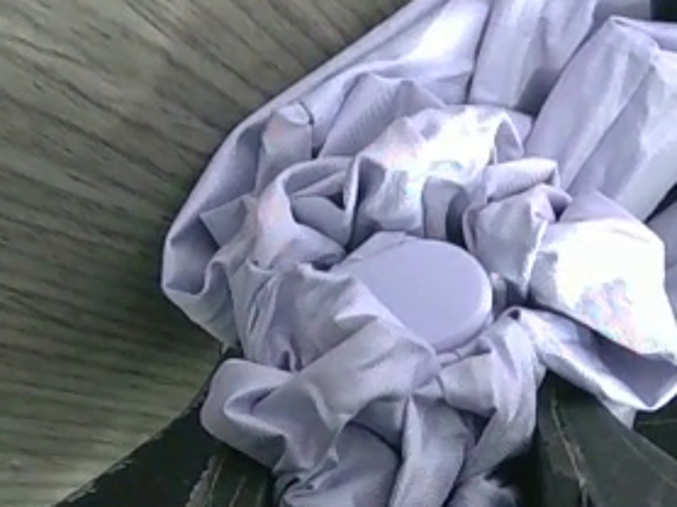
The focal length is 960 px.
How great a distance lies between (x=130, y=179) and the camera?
125 mm

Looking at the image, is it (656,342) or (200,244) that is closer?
(656,342)

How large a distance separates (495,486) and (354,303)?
0.026 meters

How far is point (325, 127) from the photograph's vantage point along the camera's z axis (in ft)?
0.441

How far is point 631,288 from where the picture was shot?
115 millimetres

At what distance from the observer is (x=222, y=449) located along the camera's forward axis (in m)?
0.102

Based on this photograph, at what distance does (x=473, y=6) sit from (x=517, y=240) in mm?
53

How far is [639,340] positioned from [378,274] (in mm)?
33

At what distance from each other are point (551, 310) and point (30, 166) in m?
0.063

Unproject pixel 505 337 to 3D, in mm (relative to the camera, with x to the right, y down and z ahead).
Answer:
(19, 9, 106)

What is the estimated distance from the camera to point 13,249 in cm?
11.4

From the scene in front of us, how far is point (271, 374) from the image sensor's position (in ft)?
0.350

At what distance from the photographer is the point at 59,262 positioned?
121 mm

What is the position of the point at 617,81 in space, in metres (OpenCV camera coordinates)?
(0.045, -0.028, 0.150)

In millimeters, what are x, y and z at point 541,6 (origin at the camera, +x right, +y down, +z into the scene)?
(33, -40, 152)

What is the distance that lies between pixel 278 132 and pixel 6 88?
37 mm

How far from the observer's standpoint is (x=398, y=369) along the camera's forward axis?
0.334 ft

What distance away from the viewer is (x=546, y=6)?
15.3 centimetres
